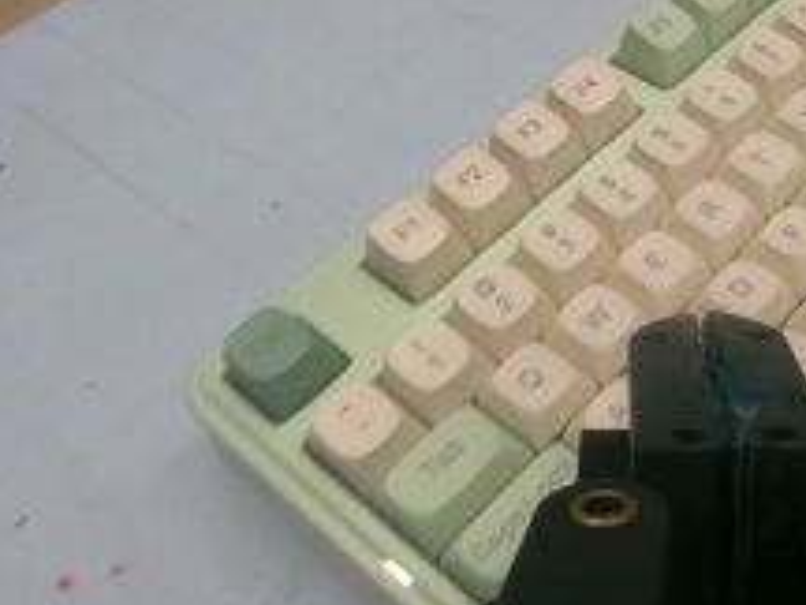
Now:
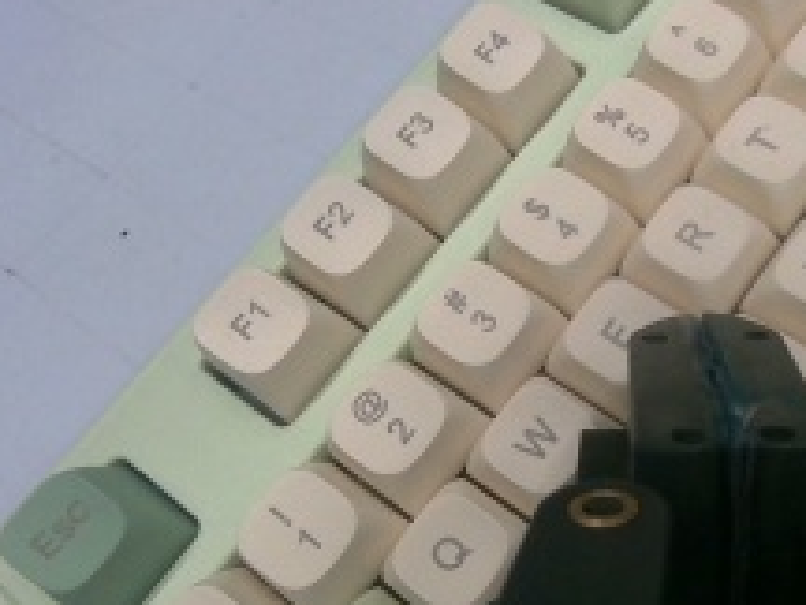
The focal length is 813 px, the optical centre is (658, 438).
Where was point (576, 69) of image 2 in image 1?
[638, 109]
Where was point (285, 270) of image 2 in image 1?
[432, 204]
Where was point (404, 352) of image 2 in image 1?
[512, 259]
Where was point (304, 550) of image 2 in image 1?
[432, 369]
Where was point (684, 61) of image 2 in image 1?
[713, 107]
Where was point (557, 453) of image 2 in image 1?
[610, 329]
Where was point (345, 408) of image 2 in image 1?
[468, 286]
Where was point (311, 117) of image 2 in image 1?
[428, 140]
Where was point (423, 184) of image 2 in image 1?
[532, 162]
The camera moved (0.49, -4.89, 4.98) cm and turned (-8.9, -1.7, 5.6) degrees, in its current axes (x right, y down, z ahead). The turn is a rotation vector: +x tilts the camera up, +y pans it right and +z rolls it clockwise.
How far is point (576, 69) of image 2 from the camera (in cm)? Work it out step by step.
In image 1: (638, 109)
Lens distortion: small
With the camera's turn undone = (638, 109) rotated by (8.9, 1.7, -5.6) degrees = (620, -46)
Parallax in y = -46 - 69 = -115 px
Pixels from centre = -46 - 438 = -484 px
Depth = (focal length * move down - pixels from centre * move ahead) / parallax = (813 * (-4.89) - (-484) * 4.98) / (-115) = (-3975.57 - (-2410.32)) / (-115) = -1565.25 / (-115) = 13.6 cm
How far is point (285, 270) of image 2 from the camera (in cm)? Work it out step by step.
In image 1: (432, 204)
Lens distortion: small
With the camera's turn undone = (432, 204) rotated by (8.9, 1.7, -5.6) degrees = (417, 86)
Parallax in y = 86 - 270 = -184 px
Pixels from centre = 86 - 438 = -352 px
Depth = (focal length * move down - pixels from centre * move ahead) / parallax = (813 * (-4.89) - (-352) * 4.98) / (-184) = (-3975.57 - (-1752.96)) / (-184) = -2222.61 / (-184) = 12.1 cm
